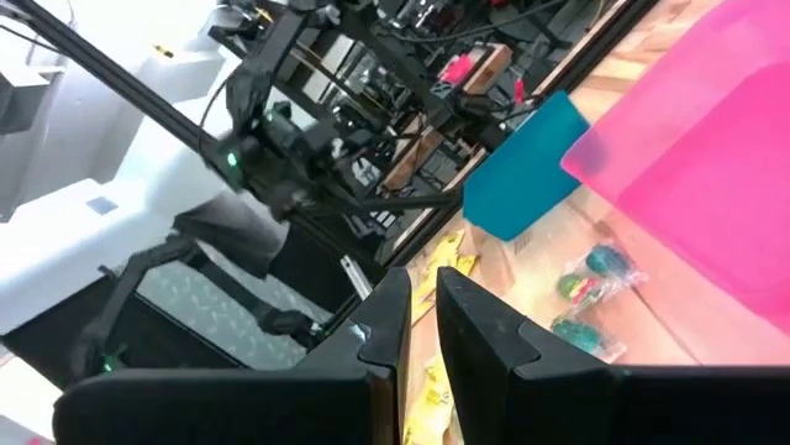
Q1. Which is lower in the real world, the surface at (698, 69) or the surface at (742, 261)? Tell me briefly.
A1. The surface at (742, 261) is lower.

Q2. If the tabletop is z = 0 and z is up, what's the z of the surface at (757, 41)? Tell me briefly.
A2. Its height is 2.3cm.

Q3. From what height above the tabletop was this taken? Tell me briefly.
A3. The camera is at 23.5cm.

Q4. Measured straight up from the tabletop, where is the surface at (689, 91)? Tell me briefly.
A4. It's 2.7cm up.

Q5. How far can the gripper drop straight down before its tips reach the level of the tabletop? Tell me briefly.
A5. I'd estimate 19.4cm.

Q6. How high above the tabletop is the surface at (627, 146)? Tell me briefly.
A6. It's 3.0cm up.

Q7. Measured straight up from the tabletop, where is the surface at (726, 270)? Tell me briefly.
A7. It's 0.0cm up.

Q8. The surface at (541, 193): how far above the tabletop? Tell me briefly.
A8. Its height is 2.5cm.

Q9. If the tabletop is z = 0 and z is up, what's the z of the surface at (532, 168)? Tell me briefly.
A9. Its height is 5.6cm.

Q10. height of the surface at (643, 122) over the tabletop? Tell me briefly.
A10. Its height is 3.6cm.

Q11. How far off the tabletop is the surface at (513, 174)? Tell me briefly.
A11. It's 6.5cm up.

